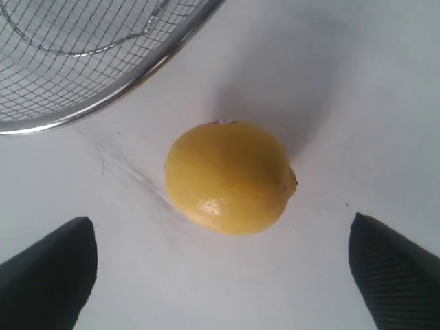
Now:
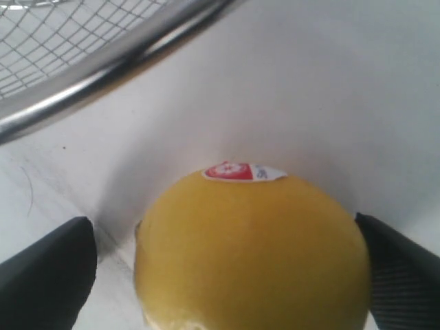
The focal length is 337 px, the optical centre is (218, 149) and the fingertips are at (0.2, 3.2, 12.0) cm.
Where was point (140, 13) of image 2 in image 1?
[152, 48]
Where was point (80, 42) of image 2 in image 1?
[123, 69]
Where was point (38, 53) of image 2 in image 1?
[101, 78]
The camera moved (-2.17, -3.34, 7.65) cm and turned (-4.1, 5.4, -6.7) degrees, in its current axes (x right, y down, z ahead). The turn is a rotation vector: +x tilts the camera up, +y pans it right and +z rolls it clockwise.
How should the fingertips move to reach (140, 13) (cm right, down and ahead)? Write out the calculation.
In image 1: (152, 48)
Lens distortion: small
Corrected for the turn = (152, 48) rotated by (4.1, -5.4, 6.7) degrees = (131, 9)
Disparity in x = 131 - 140 = -9 px, too small to triangulate
Estimated depth ~ 12.7 cm
Right of the camera = (x - centre x) * depth / focal length = (140 - 218) * 12.7 / 337 = -2.9 cm
Down from the camera = (y - centre y) * depth / focal length = (13 - 149) * 12.7 / 337 = -5.1 cm
Offset = (right, down, depth) - fingertips = (-2.9, -5.1, 12.7) - (0.2, 3.2, 12.0) = (-3.1, -8.3, 0.7) cm
If I closed now, would that point be between the fingertips? no
